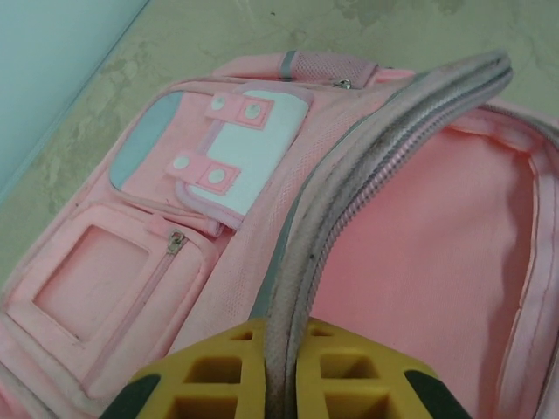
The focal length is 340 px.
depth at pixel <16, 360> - 23.1 centimeters
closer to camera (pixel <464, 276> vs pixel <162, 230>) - pixel <464, 276>
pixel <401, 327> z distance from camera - 17.7 centimeters
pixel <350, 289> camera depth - 18.7 centimeters
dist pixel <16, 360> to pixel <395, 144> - 28.3 centimeters
